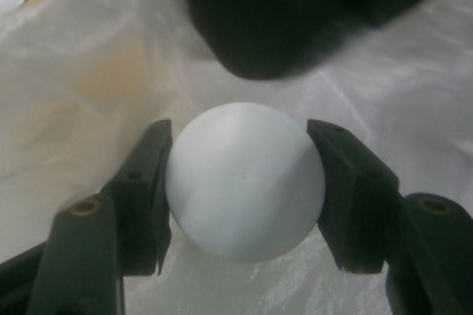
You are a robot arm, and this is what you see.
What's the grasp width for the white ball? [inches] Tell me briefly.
1.4 inches wide.
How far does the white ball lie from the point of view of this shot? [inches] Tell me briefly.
Maybe 2.9 inches.
